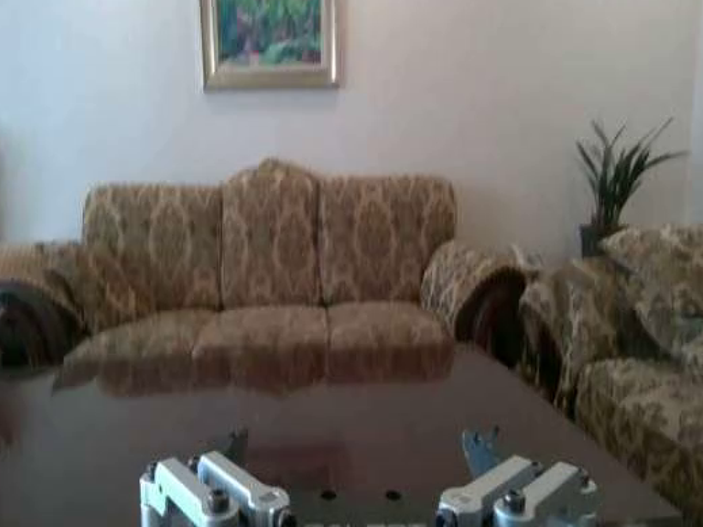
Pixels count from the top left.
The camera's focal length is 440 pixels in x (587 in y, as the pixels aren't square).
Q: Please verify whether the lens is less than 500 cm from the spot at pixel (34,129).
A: Yes.
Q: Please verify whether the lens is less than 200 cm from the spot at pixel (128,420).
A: Yes.
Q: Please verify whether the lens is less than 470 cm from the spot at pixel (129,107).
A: Yes.
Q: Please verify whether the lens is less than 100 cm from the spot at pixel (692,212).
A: No.
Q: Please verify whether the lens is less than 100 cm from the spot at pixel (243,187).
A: No.
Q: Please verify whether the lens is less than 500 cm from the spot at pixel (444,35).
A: Yes.
